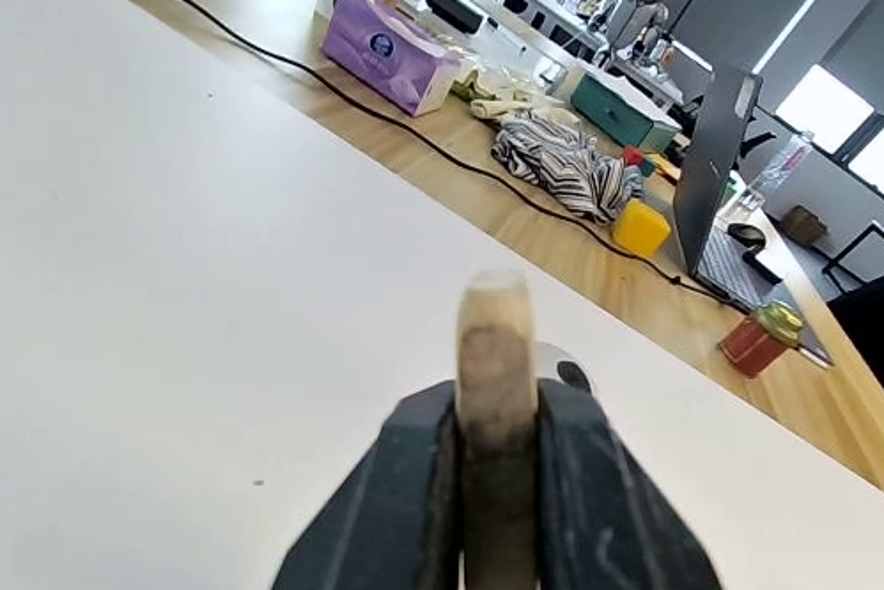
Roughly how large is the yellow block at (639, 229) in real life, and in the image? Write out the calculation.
True size: about 6.2 cm
Edges: (620, 215), (660, 244)
Size in the image = sqrt((660 - 620)^2 + (244 - 215)^2) = 49 px
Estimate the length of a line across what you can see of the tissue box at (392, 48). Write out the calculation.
True size: about 7.6 cm
Edges: (367, 84), (409, 25)
Size in the image = sqrt((409 - 367)^2 + (84 - 25)^2) = 72 px
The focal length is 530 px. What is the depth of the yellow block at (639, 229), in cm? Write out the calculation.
Depth = focal length * true size / size in the image = 530 * 6.2 / 49 = 67.1 cm
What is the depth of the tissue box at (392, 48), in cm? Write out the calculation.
Depth = focal length * true size / size in the image = 530 * 7.6 / 72 = 55.9 cm
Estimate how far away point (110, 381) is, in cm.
20.0
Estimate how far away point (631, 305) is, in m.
0.565
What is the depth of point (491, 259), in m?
0.432
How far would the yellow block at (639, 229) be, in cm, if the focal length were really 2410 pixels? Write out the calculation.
Depth = focal length * true size / size in the image = 2410 * 6.2 / 49 = 304.9 cm
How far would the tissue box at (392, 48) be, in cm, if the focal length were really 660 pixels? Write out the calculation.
Depth = focal length * true size / size in the image = 660 * 7.6 / 72 = 69.7 cm
